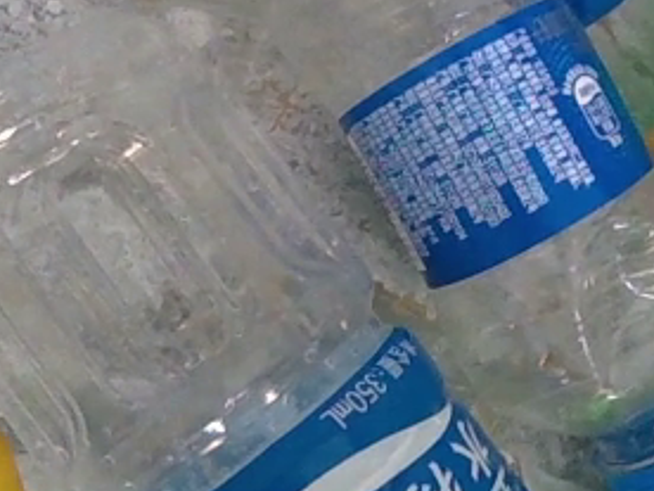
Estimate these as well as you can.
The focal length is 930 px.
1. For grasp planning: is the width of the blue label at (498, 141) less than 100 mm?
Yes
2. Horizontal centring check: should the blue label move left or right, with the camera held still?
left
